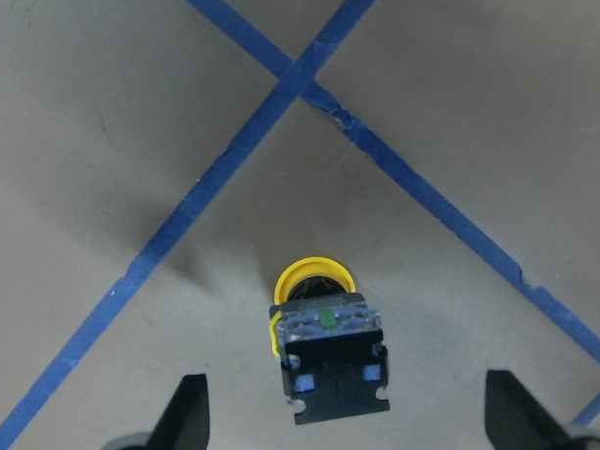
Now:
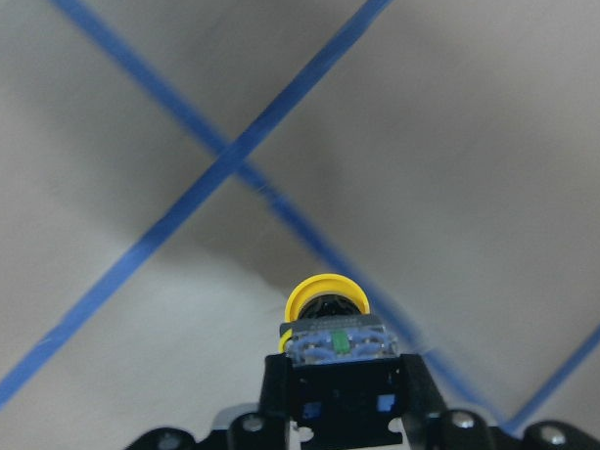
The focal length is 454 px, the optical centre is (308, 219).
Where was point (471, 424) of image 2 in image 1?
on the gripper
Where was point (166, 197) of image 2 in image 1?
[226, 128]
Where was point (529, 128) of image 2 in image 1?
out of view
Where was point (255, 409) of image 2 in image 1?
on the gripper
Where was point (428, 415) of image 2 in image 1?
on the gripper
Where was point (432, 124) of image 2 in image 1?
[534, 20]
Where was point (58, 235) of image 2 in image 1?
[110, 179]
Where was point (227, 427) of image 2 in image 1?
on the gripper
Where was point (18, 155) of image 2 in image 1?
[57, 88]
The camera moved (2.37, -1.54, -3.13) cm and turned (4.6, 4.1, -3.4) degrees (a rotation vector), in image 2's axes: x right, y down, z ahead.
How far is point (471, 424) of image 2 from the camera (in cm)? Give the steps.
Match in image 1: it moves with the camera, so can't triangulate
Depth by eye ≈ 11.0 cm
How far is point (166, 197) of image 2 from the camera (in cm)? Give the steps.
Match in image 1: (226, 128)
Lens distortion: small
Without the rotation = (226, 128) rotated by (-4.6, -4.1, 3.4) degrees = (198, 159)
Disparity in y = 159 - 197 = -38 px
Pixels from centre = 159 - 219 = -60 px
Depth = (focal length * move down - pixels from centre * move ahead) / disparity = (454 * (-1.54) - (-60) * (-3.13)) / (-38) = (-699.16 - 187.8) / (-38) = -886.96 / (-38) = 23.3 cm
